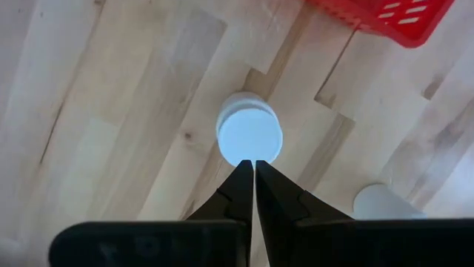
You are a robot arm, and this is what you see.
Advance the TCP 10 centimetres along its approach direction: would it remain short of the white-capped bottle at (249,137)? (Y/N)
N
